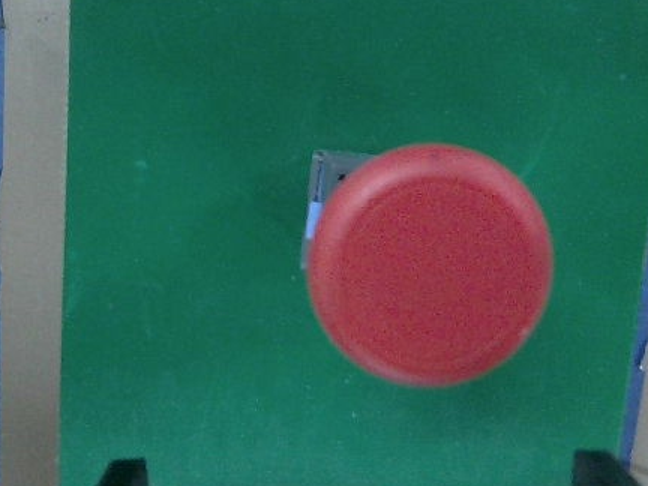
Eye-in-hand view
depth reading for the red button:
12.2 cm
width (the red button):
4.3 cm
